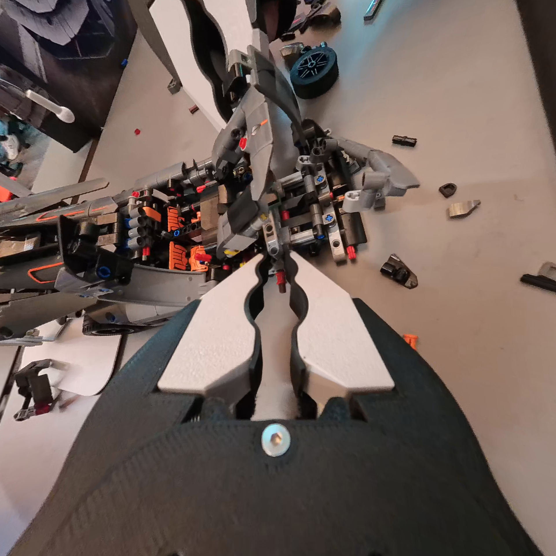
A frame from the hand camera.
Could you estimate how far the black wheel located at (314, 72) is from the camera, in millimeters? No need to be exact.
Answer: Roughly 210 millimetres
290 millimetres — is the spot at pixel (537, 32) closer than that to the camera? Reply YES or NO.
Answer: YES
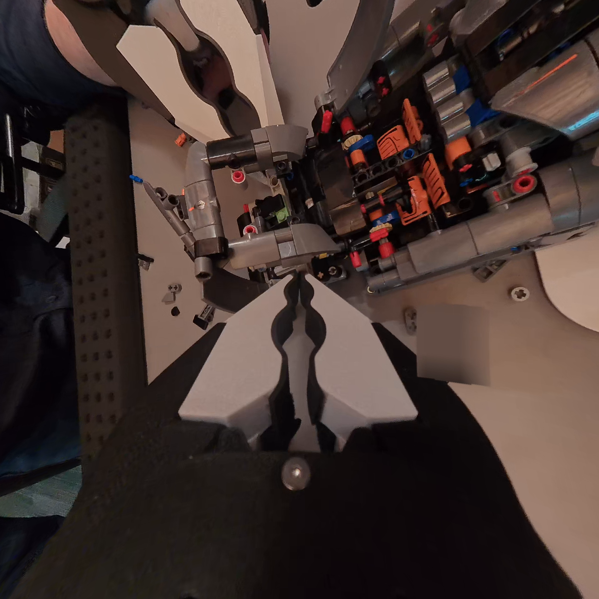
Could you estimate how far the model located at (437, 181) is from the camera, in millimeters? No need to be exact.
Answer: Roughly 114 millimetres
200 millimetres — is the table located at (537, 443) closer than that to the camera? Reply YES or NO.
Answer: YES
